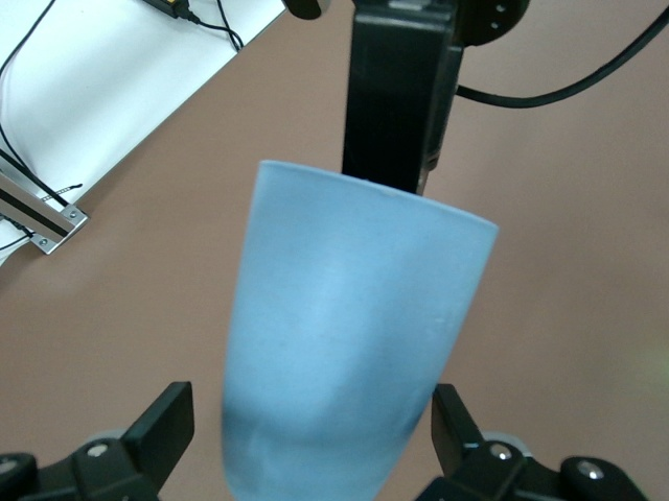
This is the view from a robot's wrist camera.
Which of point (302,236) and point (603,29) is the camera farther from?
point (603,29)

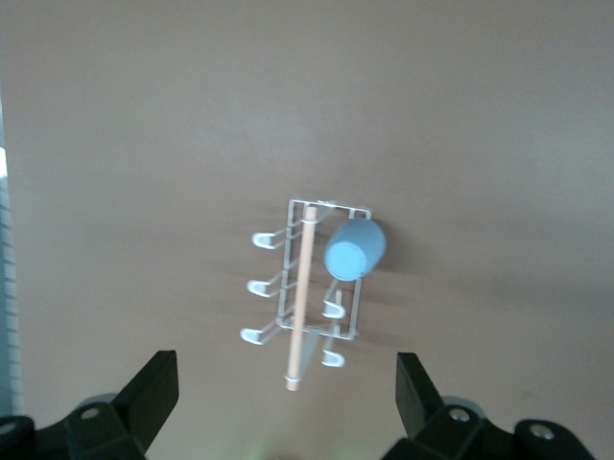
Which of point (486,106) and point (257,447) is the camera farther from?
point (257,447)

